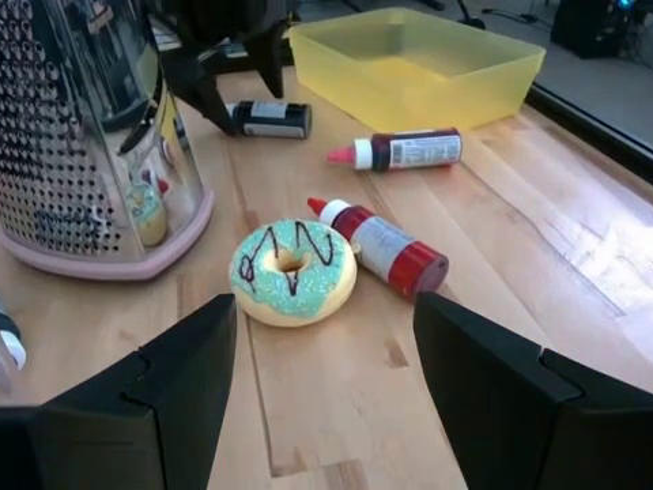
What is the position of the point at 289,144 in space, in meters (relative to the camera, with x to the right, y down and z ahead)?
(-0.040, -0.105, 0.464)

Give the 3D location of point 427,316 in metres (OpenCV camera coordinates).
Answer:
(0.022, 0.016, 0.101)

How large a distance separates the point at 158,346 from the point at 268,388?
18.4 centimetres

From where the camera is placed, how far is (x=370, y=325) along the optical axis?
0.924 feet

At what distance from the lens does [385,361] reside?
26.1 cm

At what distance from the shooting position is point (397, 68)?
0.637 meters

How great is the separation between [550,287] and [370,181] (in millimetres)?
173

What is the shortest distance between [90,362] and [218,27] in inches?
11.43

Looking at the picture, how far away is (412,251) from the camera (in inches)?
11.17

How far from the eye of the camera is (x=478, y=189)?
398mm

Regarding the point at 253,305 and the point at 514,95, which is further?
the point at 514,95

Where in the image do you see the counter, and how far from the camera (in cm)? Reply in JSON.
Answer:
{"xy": [569, 259], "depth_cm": 32.9}

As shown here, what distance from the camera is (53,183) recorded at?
0.257 meters

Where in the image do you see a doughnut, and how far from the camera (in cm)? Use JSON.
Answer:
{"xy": [295, 272], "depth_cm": 27.4}

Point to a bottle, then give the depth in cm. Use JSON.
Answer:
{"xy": [385, 251], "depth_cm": 29.1}

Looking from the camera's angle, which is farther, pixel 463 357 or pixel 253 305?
pixel 253 305

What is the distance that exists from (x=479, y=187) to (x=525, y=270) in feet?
0.350

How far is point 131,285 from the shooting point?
30.6 cm

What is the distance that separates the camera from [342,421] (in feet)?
0.764
